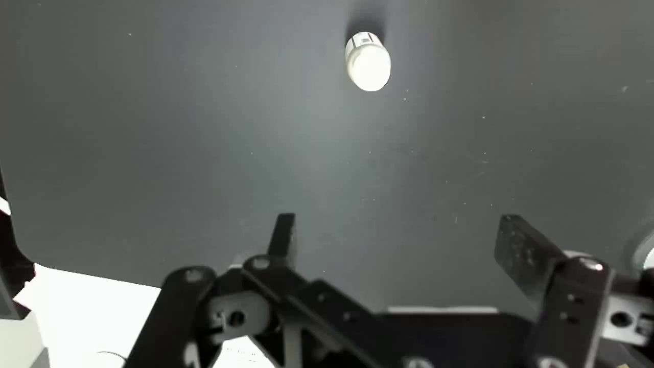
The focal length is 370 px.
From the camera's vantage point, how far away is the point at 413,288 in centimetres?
73.5

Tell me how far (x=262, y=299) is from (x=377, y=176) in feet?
1.660

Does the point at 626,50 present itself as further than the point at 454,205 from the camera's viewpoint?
No

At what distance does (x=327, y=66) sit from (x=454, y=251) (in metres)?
0.403

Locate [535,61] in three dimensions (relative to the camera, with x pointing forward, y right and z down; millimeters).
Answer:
(507, 279, -169)

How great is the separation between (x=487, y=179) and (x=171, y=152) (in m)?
0.500

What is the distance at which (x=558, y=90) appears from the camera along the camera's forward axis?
52.9 centimetres

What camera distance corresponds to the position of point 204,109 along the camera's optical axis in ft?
1.774

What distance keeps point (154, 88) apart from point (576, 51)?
1.895 ft

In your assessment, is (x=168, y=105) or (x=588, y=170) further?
(x=588, y=170)

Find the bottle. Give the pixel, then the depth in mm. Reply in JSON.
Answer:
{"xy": [369, 66], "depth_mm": 405}

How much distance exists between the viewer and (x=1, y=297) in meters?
0.755

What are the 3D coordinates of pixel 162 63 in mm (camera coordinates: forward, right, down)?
(507, -226, -165)

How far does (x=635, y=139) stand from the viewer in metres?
0.570

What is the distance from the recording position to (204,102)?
0.535 metres

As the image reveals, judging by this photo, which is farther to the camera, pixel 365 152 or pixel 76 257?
pixel 76 257

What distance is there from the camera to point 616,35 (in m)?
0.491

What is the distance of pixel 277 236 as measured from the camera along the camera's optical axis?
136 millimetres
